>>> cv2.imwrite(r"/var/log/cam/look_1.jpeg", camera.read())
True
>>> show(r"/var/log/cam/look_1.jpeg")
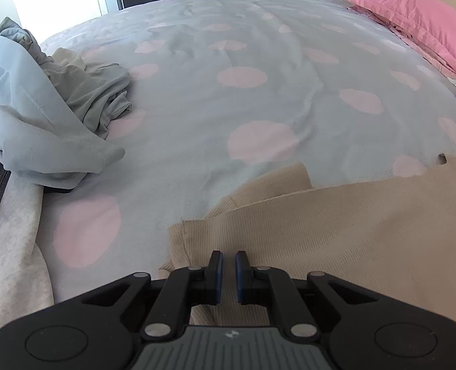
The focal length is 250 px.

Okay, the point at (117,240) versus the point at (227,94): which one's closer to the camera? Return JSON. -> {"answer": "point at (117,240)"}
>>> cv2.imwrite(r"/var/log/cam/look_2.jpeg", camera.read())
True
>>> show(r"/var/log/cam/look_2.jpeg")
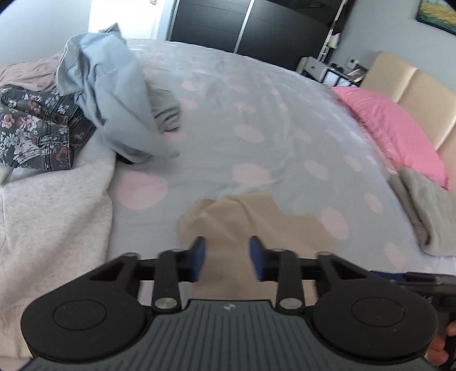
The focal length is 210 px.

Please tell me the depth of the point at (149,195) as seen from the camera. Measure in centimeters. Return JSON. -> {"answer_cm": 27.6}
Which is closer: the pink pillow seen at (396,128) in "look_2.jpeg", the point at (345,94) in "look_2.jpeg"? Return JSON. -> {"answer": "pink pillow seen at (396,128) in \"look_2.jpeg\""}
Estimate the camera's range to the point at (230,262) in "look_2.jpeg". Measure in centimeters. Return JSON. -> {"answer_cm": 17.7}
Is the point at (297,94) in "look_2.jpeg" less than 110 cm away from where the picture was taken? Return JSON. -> {"answer": true}
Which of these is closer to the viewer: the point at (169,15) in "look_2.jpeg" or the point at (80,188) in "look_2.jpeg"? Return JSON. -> {"answer": "point at (80,188) in \"look_2.jpeg\""}
